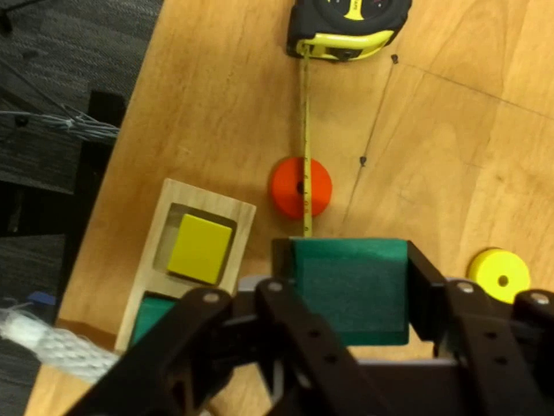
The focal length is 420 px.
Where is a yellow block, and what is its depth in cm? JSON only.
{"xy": [202, 240], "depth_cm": 23.1}
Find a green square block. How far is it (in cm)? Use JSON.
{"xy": [348, 270], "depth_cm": 14.8}
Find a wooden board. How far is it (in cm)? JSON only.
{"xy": [476, 122], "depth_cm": 27.1}
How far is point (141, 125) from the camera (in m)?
0.246
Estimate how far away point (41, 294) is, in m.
1.103
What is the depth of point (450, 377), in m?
0.092
